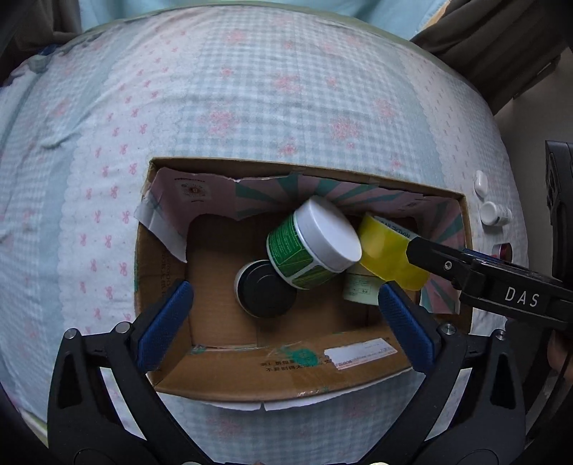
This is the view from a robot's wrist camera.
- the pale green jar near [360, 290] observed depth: 20.4 cm
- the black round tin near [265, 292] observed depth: 17.9 cm
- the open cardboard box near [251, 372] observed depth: 14.7 cm
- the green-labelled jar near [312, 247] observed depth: 17.3 cm
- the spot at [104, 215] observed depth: 20.1 cm
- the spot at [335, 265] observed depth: 17.7 cm
